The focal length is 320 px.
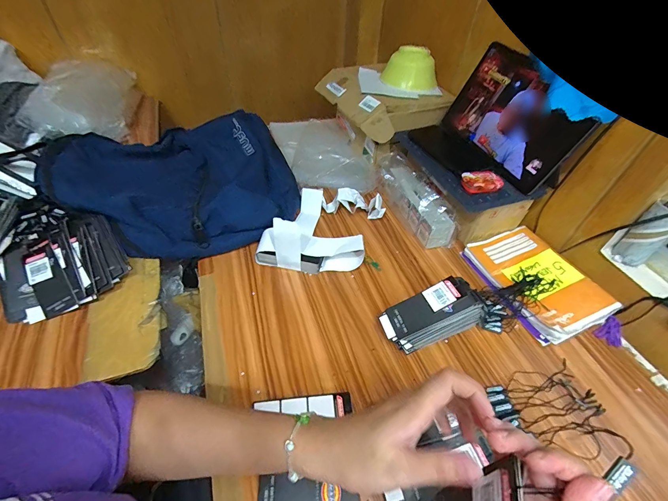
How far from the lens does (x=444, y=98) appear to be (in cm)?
71.1

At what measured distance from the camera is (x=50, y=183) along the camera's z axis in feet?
1.800

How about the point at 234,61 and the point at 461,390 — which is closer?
the point at 461,390

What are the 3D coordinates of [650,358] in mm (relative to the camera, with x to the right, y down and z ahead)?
(464, 159, 464)

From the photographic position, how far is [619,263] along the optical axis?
19.51 inches

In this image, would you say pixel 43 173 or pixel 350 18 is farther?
pixel 350 18

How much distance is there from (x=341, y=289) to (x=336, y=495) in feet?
0.903

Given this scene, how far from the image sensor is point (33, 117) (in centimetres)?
66.5

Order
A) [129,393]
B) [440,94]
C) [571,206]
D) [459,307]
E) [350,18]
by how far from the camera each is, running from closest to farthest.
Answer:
[129,393] → [459,307] → [571,206] → [440,94] → [350,18]

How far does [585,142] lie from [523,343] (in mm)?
318

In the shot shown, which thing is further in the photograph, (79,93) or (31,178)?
(79,93)

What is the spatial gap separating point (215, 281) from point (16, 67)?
790 mm

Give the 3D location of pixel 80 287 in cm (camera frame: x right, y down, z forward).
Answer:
(-38.2, 5.6, 47.5)

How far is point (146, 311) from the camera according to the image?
47.5 centimetres

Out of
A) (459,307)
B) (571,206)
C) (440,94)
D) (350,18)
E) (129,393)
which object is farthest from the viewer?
(350,18)

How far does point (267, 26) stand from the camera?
106.0 centimetres

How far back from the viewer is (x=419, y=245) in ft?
1.989

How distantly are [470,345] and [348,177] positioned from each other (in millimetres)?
418

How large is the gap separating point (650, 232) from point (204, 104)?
1220mm

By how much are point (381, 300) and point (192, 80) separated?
0.976m

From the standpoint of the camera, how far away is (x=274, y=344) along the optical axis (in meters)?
0.462

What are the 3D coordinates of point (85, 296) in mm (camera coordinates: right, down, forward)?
(-375, 69, 477)

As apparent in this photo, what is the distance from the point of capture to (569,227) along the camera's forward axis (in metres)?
0.553
